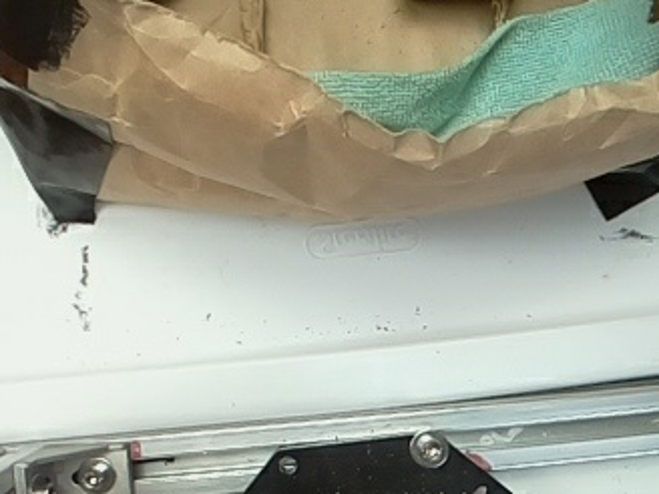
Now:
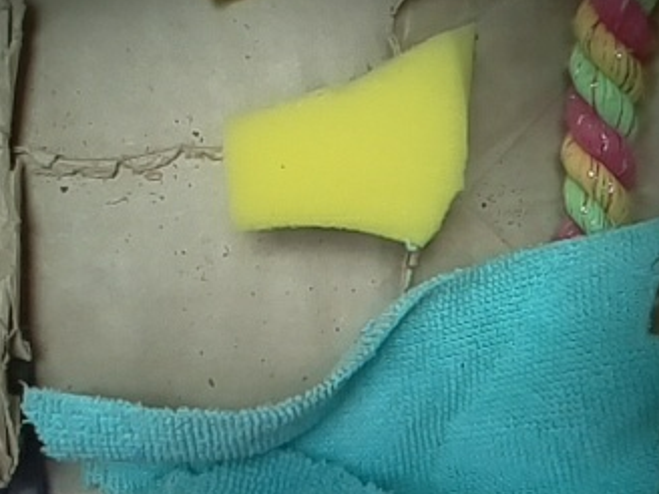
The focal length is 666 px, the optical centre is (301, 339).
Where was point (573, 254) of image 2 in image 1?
[598, 5]
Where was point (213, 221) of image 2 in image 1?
[376, 5]
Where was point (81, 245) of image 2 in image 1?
[295, 18]
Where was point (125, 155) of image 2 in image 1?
out of view
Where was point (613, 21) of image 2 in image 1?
out of view
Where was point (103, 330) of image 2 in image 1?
[308, 69]
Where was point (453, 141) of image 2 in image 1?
out of view
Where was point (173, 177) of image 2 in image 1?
out of view
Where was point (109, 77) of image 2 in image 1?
out of view
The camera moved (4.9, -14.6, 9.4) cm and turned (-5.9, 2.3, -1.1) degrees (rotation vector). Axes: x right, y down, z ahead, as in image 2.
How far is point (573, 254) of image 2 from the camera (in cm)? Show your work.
Match in image 1: (598, 5)
Lens distortion: too large to triangulate
Depth by eye ≈ 16.8 cm
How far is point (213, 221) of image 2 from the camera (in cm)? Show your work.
Match in image 1: (376, 5)
Lens distortion: too large to triangulate
Depth by eye ≈ 18.2 cm
